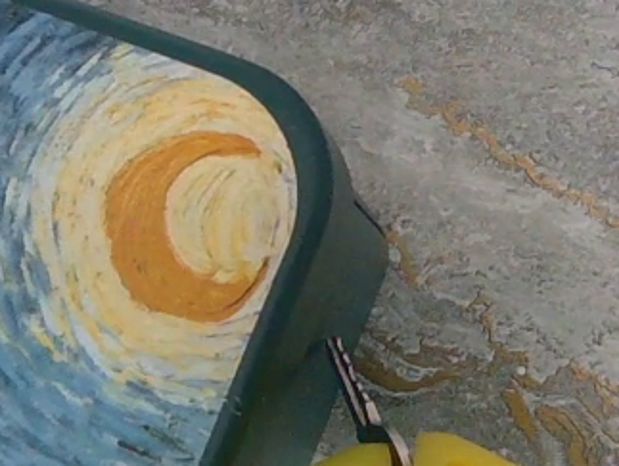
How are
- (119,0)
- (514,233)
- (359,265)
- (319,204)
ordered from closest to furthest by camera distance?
(319,204)
(359,265)
(514,233)
(119,0)

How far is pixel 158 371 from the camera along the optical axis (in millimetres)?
84

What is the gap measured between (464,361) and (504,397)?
10mm

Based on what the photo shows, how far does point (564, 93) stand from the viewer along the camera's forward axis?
14.6 cm

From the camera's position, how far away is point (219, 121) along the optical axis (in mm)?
84

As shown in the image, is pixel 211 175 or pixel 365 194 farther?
pixel 365 194

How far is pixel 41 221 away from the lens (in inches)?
3.49

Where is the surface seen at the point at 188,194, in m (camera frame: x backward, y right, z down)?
(-0.085, -0.013, -0.004)

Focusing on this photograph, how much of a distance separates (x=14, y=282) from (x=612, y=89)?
11.5cm

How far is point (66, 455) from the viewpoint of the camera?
86 millimetres

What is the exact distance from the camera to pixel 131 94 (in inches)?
3.40

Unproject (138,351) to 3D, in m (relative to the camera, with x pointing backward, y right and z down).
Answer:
(-0.085, -0.018, 0.013)

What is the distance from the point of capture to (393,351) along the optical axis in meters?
0.147

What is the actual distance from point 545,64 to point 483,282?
1.83 inches

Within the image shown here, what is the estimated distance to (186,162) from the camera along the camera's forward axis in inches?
3.36

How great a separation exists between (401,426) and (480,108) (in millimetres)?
65

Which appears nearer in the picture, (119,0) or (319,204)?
(319,204)

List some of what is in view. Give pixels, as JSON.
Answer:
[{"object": "key", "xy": [357, 399]}]
